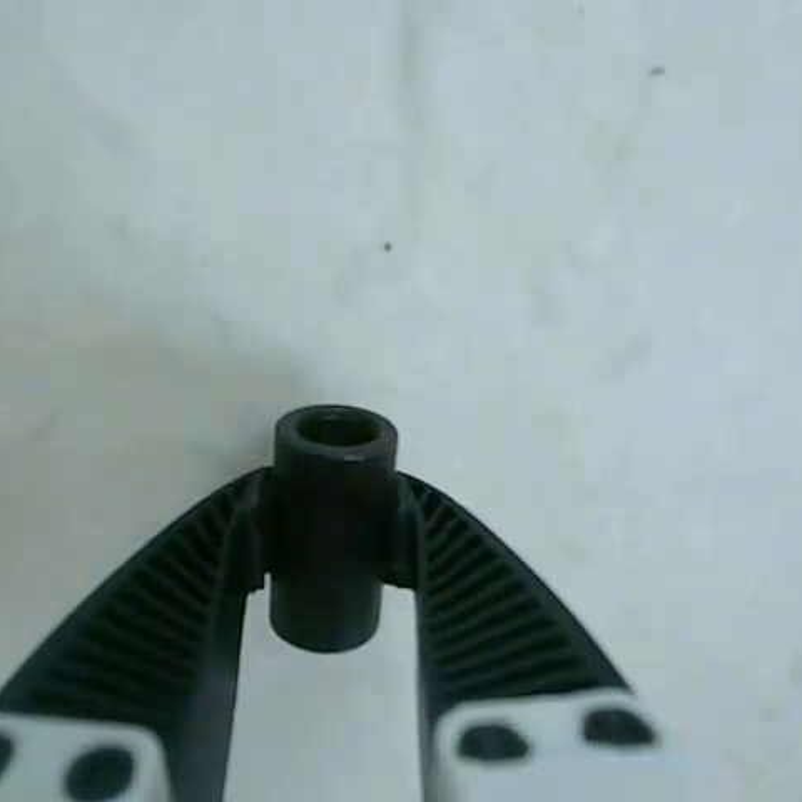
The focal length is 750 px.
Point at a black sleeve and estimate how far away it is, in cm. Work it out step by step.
Location: (331, 525)
Opposite edges: (322, 652), (336, 405)
Apparent span = sqrt((336 - 322)^2 + (652 - 405)^2) = 247 px
Actual span ≈ 4.3 cm
Depth = focal length * actual span / apparent span = 750 * 4.3 / 247 = 13.1 cm
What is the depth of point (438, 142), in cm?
14.8
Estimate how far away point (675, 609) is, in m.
0.181
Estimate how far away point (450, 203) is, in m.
0.151
